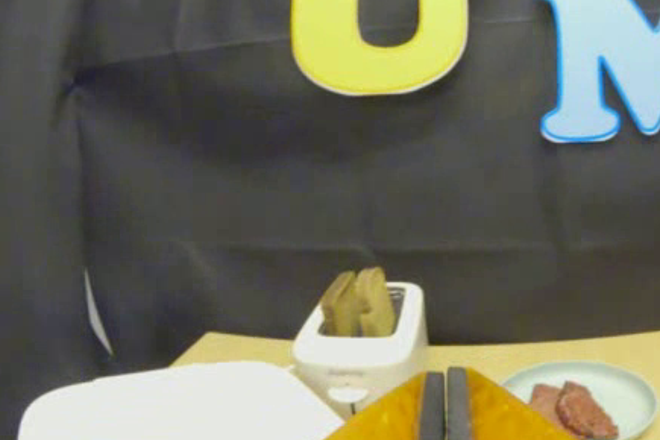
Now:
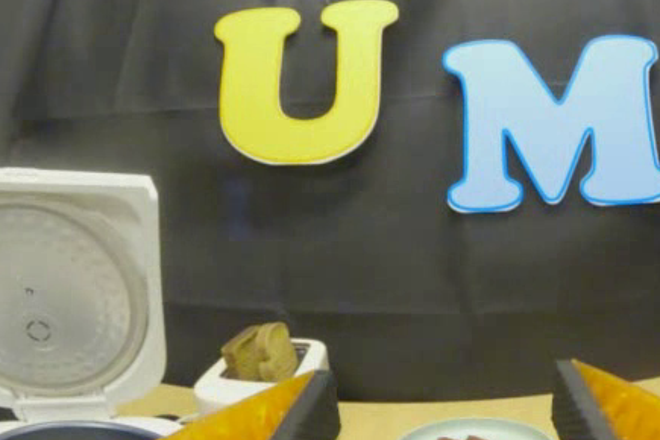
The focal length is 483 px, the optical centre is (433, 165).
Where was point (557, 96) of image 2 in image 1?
[653, 23]
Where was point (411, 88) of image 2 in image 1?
[499, 14]
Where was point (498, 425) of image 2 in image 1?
[593, 369]
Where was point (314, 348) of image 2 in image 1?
[410, 292]
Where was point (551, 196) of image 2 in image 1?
[648, 126]
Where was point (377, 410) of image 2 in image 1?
[470, 353]
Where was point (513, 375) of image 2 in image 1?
[605, 315]
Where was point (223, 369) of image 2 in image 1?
[321, 323]
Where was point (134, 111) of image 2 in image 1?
[197, 48]
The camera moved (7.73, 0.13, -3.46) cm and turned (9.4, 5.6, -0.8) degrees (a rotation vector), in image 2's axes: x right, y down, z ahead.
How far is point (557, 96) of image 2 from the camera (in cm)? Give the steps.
Match in image 1: (653, 23)
Lens distortion: too large to triangulate
Estimated depth ≈ 81.6 cm
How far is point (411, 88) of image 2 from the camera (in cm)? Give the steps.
Match in image 1: (499, 14)
Lens distortion: too large to triangulate
Estimated depth ≈ 82.9 cm
